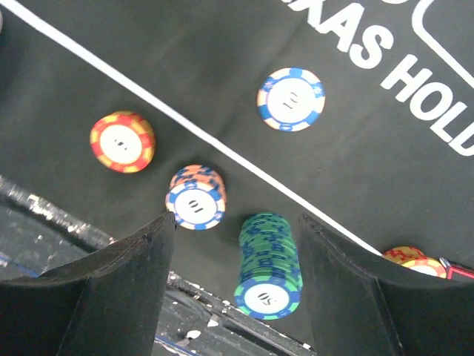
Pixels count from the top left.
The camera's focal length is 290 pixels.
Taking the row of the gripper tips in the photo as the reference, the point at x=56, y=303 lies below it.
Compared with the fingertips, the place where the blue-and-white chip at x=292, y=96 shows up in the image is higher.
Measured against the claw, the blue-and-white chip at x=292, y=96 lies right.
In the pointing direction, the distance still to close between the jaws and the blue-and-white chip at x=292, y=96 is 3.0 in.
